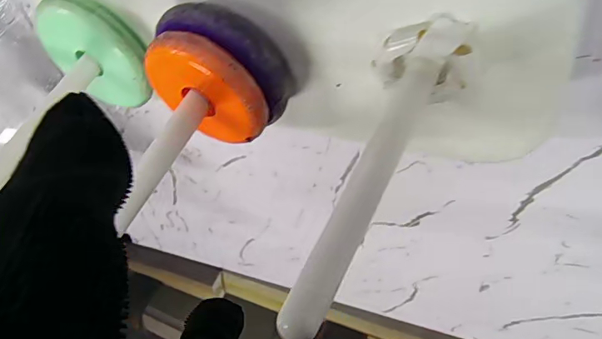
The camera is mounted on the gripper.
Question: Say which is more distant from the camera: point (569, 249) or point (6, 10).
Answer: It would be point (6, 10).

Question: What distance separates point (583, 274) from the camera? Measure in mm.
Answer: Depth: 253mm.

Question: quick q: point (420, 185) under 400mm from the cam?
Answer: Yep.

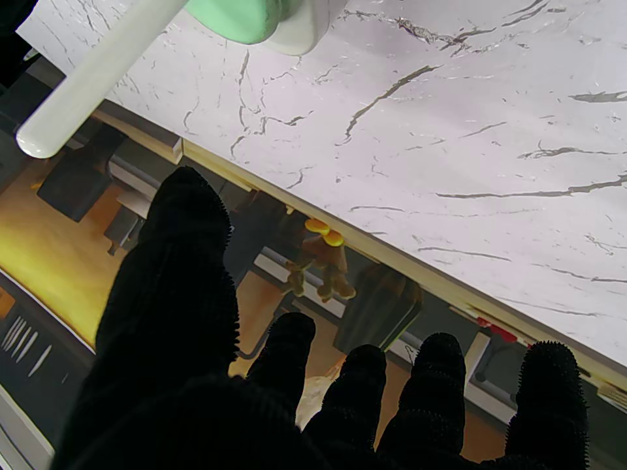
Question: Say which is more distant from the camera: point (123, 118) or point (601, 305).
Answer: It would be point (123, 118).

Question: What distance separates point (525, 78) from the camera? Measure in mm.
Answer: Depth: 132mm.

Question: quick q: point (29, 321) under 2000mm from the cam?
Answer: Yep.

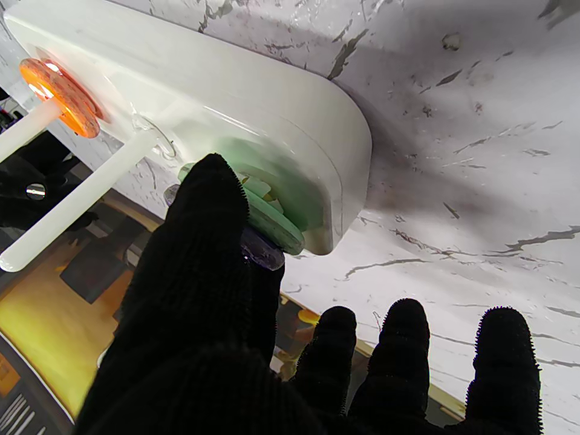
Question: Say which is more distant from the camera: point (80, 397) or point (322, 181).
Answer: It would be point (80, 397).

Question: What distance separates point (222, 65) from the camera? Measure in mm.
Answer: Depth: 125mm.

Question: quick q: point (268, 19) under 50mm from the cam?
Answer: Nope.

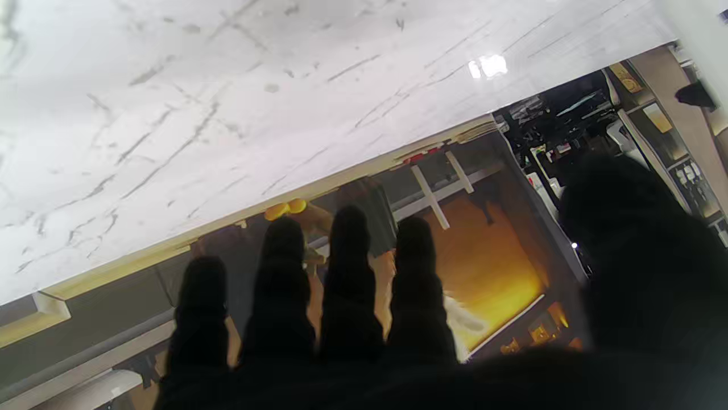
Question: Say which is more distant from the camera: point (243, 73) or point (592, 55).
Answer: It would be point (592, 55).

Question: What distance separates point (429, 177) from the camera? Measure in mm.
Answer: Depth: 823mm.

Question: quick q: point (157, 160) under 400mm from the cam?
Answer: Yep.

